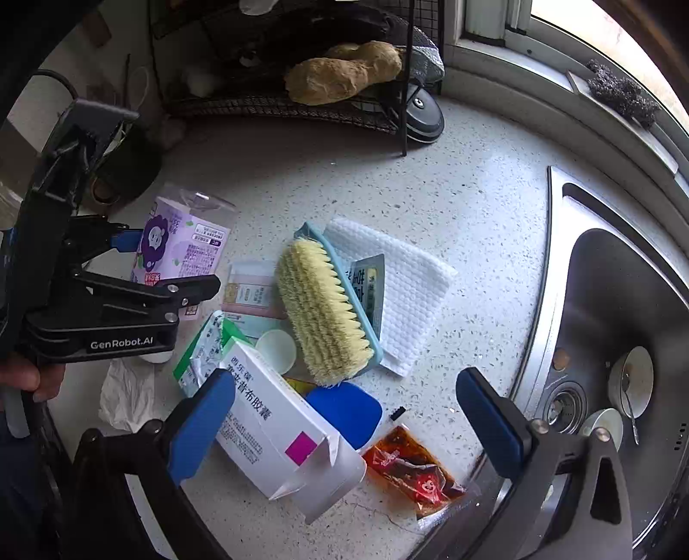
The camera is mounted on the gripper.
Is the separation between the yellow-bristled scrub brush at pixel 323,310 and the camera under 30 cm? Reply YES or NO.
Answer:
YES
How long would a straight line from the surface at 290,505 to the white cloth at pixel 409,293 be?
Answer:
~170 mm
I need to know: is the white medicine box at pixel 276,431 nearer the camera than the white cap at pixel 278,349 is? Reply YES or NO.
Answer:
YES
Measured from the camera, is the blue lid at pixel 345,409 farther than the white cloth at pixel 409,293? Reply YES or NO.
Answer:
NO
